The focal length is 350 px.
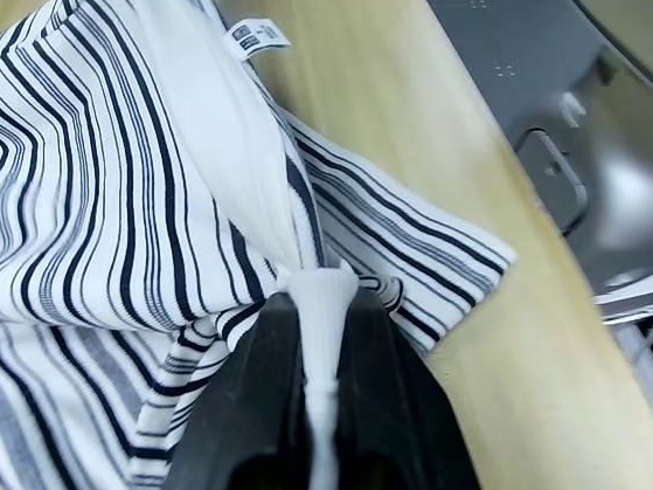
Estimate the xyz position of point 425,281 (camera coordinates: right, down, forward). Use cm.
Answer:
(3.8, 1.4, 13.2)

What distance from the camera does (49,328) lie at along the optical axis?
12.7cm

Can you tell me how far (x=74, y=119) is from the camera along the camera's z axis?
184mm

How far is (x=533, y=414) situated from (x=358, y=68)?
0.222 metres

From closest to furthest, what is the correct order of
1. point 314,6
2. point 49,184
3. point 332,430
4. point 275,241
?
point 332,430
point 275,241
point 49,184
point 314,6

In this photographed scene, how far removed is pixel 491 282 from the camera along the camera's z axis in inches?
5.37

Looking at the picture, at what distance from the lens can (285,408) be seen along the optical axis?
0.178 ft

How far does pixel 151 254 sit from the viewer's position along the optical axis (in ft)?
0.413

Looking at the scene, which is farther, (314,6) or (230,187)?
(314,6)

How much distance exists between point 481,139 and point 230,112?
15.2cm

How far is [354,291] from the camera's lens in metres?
0.077

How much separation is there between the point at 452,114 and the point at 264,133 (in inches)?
6.10

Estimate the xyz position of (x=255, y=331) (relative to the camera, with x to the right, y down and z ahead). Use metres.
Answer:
(-0.014, 0.016, 0.066)

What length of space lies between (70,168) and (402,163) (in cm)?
16.0

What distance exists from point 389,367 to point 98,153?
16.7 cm

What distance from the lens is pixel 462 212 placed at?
0.174 m

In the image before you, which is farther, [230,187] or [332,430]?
[230,187]

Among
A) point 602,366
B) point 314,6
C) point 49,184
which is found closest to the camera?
point 602,366

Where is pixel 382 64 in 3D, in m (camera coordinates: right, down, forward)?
(0.038, -0.119, 0.246)

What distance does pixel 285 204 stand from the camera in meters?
0.094

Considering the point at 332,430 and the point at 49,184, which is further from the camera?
the point at 49,184

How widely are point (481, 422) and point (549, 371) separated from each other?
34 mm

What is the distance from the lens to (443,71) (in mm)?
240
